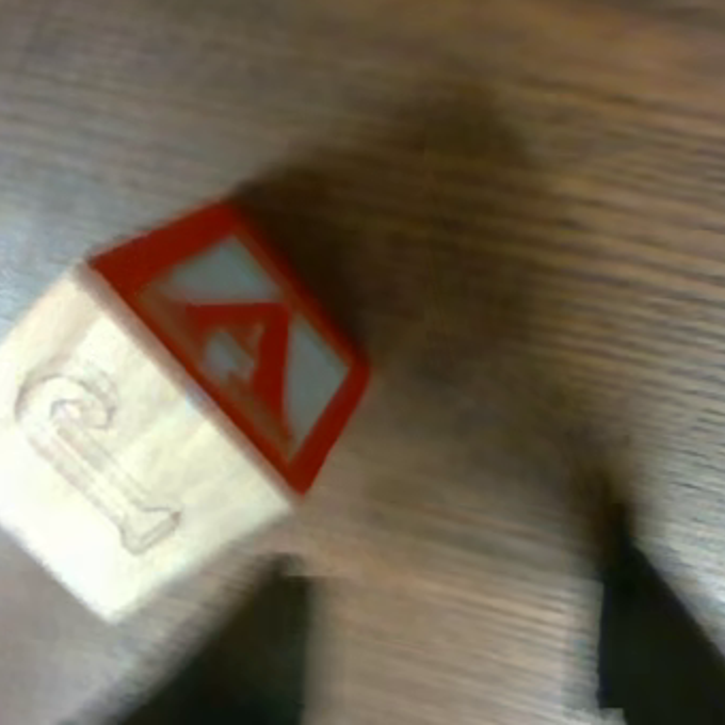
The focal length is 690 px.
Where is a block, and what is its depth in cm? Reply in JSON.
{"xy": [137, 429], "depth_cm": 6.5}
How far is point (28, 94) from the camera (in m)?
0.085
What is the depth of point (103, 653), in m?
0.124
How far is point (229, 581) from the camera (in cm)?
11.2
